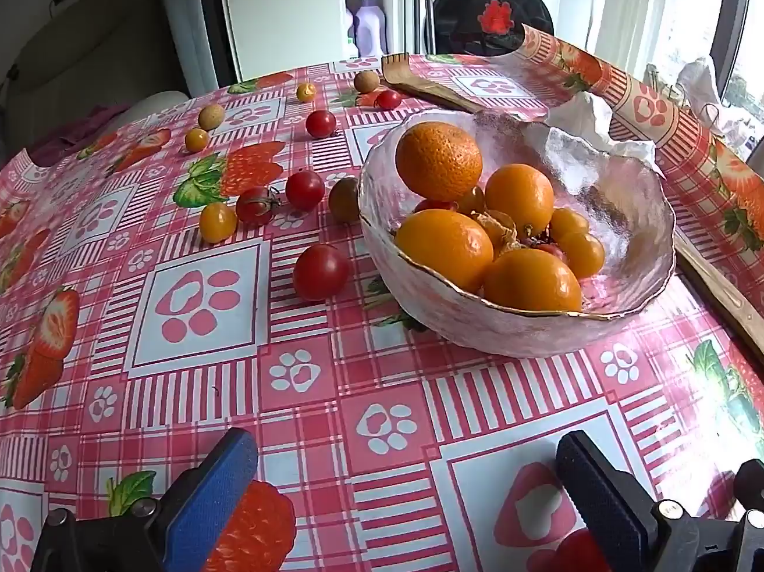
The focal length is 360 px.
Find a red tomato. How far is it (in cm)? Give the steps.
Location: (322, 271)
Edge pixels: (299, 296), (338, 251)
Size in pixels = √((338 − 299)² + (296 − 251)²) = 60 px
Actual size ≈ 2.4 cm
Depth = focal length × actual size ÷ size in pixels = 360 × 2.4 ÷ 60 = 14.4 cm
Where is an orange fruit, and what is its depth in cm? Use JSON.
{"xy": [438, 160], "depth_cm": 12.5}
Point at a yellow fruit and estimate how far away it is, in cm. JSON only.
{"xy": [519, 189], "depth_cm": 14.2}
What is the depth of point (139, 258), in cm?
16.8
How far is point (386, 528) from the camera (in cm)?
9.7
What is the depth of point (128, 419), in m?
0.113
